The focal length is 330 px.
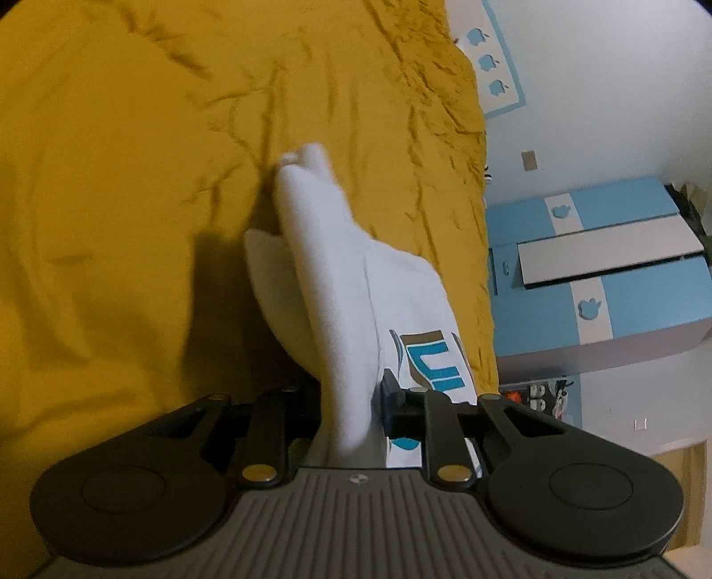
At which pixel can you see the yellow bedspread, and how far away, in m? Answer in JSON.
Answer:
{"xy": [111, 178], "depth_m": 0.095}

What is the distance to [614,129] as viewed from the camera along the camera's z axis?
146.0 centimetres

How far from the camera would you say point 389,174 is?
41.0cm

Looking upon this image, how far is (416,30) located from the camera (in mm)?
907

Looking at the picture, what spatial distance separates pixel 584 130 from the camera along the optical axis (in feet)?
5.11

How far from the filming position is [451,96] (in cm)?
104.8

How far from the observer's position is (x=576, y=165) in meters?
1.79

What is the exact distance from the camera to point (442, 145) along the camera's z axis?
2.696 feet

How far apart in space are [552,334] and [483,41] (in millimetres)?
1644

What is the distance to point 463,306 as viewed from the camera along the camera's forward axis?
0.60 meters

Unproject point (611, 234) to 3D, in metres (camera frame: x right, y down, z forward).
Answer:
(1.605, -0.448, 1.625)

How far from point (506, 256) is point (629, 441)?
1560mm

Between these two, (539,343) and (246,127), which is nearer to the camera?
(246,127)

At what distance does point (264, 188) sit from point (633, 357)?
2.33 metres

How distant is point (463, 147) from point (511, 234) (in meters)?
1.14

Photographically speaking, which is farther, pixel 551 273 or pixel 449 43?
pixel 551 273

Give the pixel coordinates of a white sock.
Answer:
(329,267)

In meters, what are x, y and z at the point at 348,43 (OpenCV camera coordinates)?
(-0.011, -0.388, 0.387)

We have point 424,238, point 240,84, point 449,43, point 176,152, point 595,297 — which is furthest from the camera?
point 595,297
